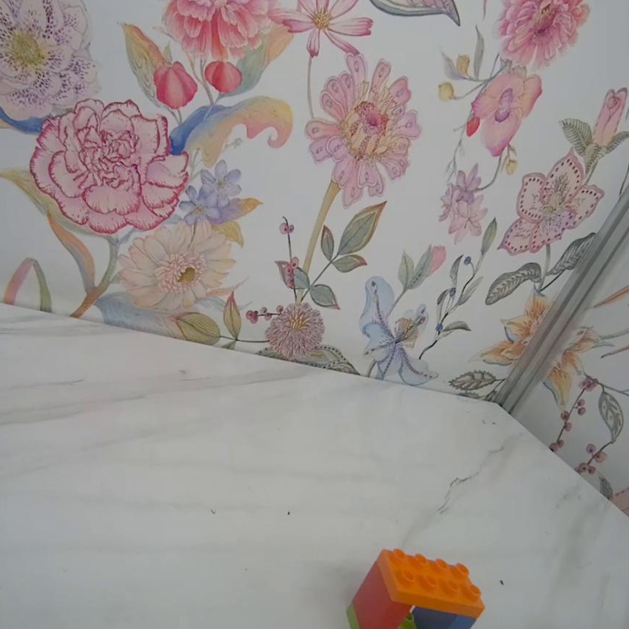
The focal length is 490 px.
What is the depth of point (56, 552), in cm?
29.7
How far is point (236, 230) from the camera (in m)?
0.60
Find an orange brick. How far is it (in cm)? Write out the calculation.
Location: (423, 583)
Edge pixels: (382, 572), (479, 595)
Size in pixels = sqrt((479 - 382)^2 + (595 - 572)^2) = 100 px
Physical size: about 6.3 cm
Distance from the camera = focal length * physical size / size in pixels = 490 * 6.3 / 100 = 30.9 cm
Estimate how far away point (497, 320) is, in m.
0.83
